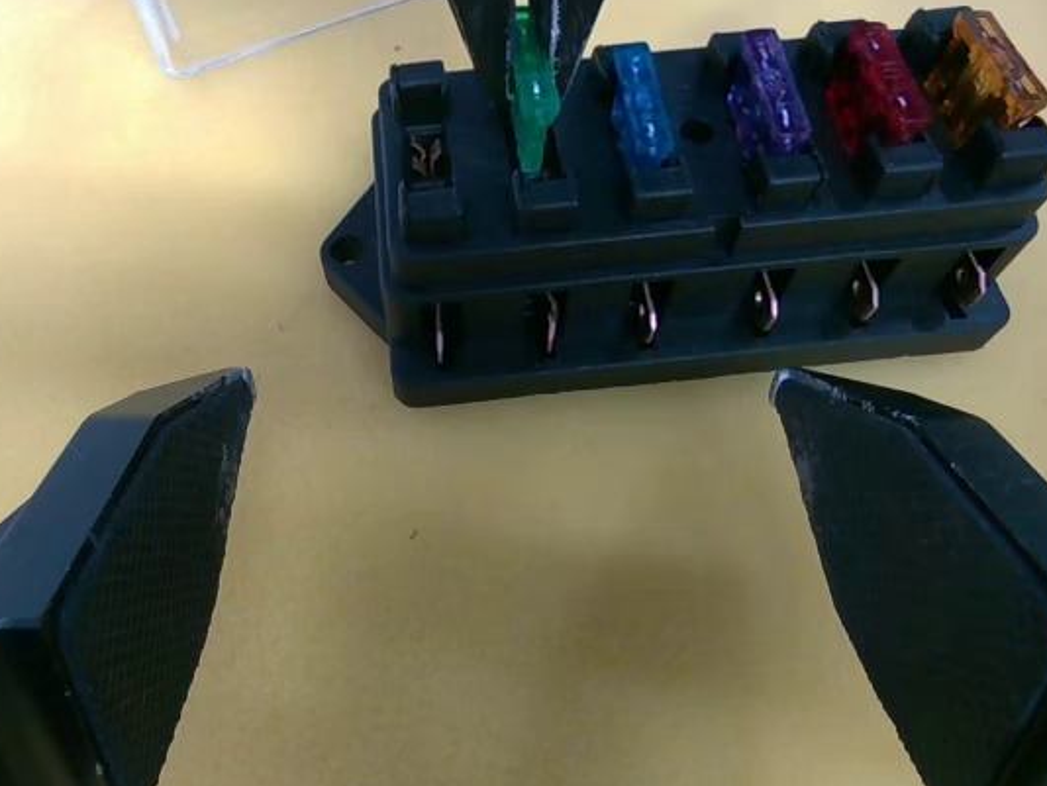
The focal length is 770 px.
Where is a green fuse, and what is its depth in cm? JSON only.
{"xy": [534, 95], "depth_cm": 10.3}
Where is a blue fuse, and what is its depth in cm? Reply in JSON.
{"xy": [640, 110], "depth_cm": 11.1}
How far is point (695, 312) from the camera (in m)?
0.12
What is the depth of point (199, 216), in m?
0.15
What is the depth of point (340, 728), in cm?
10.4
